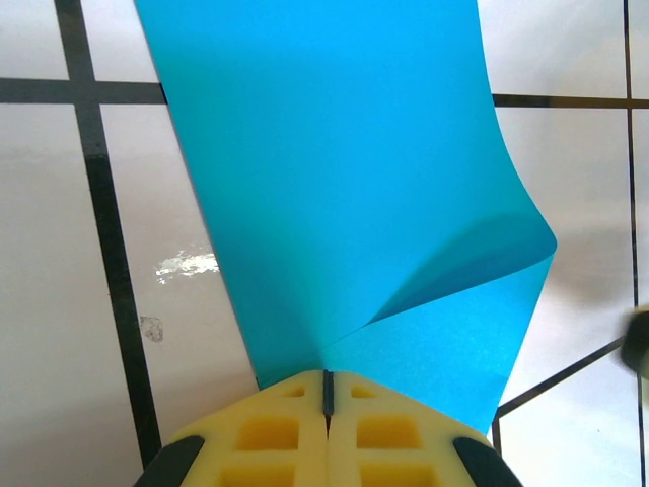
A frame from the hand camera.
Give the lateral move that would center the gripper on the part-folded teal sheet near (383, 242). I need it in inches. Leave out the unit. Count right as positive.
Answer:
0.6
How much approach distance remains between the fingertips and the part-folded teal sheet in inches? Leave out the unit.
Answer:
1.0
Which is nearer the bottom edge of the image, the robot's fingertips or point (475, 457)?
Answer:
point (475, 457)
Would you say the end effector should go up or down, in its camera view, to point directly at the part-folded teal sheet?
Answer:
up
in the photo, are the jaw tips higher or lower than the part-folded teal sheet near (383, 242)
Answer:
lower
